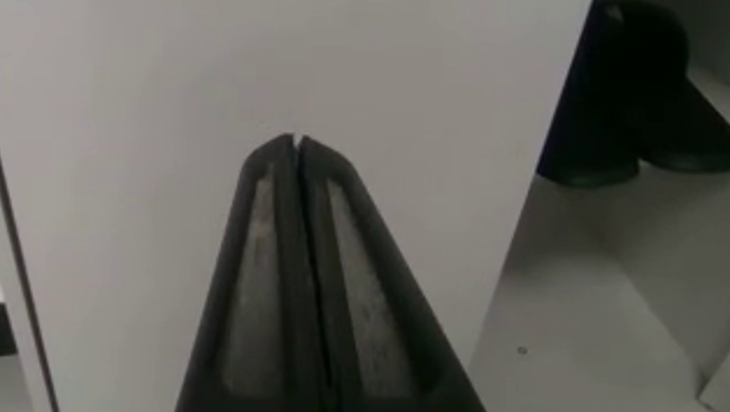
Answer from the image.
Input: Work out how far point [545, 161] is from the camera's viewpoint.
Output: about 46.6 cm
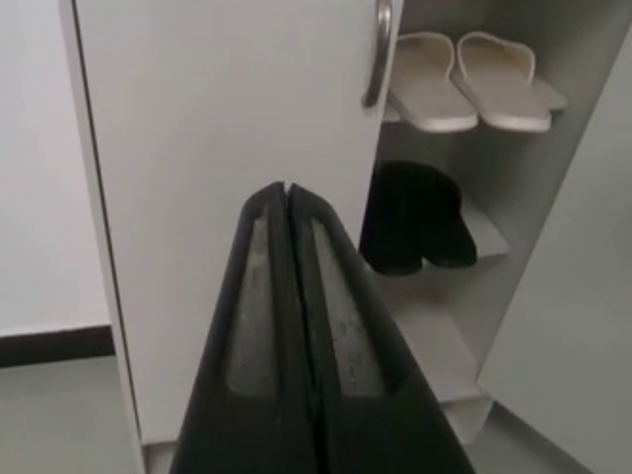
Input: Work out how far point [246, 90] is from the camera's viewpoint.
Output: about 47.9 cm
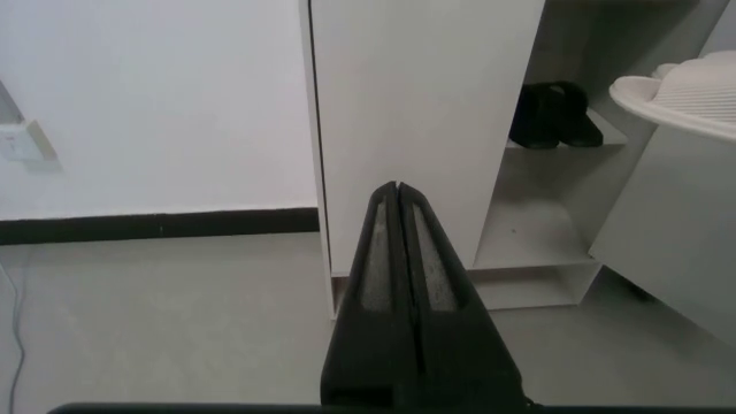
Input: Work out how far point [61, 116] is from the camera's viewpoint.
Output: about 70.0 cm
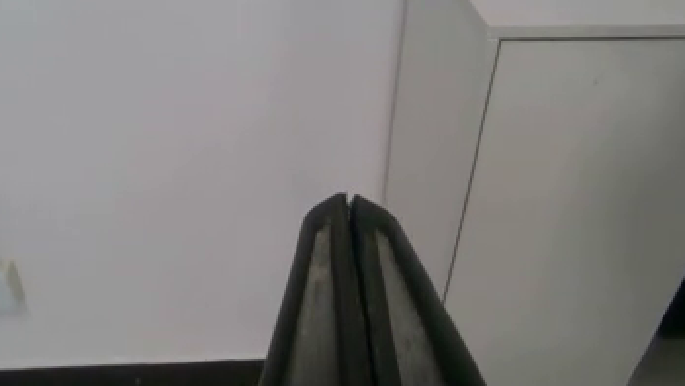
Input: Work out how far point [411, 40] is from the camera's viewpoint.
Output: about 71.5 cm
